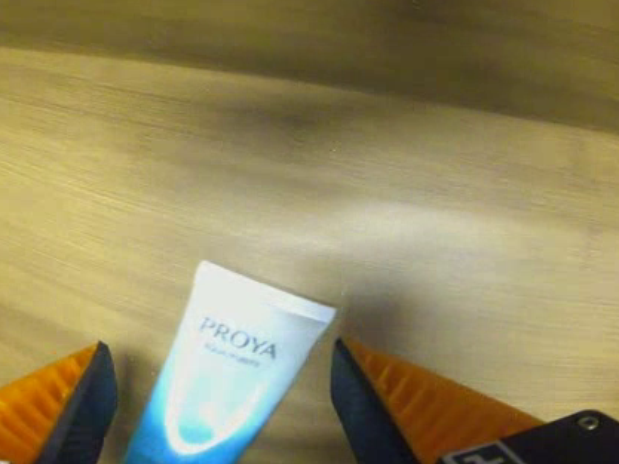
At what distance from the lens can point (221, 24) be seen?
0.645 ft

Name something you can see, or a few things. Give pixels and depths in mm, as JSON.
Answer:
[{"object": "drawer floor", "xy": [318, 144], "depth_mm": 182}, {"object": "tube", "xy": [214, 396], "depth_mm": 153}]

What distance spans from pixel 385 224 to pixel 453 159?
0.040 meters

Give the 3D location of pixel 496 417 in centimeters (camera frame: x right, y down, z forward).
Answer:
(4.7, 5.3, 10.5)

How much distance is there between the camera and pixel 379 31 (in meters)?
0.193

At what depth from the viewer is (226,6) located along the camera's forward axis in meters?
0.198

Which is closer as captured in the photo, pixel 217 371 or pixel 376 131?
pixel 217 371

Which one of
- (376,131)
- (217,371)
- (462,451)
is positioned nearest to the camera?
(462,451)

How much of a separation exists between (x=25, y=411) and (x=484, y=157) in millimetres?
179

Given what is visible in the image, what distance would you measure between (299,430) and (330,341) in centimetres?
4.0

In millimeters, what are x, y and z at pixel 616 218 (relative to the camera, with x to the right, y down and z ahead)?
(129, 1, 174)

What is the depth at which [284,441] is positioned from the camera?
16.4 cm

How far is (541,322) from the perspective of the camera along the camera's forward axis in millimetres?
167

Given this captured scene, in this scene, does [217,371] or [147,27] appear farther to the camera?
[147,27]

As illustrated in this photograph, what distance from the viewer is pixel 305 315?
0.163 metres

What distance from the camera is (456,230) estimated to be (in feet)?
0.574

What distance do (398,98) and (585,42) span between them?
4.20 inches

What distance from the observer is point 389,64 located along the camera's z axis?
0.189m
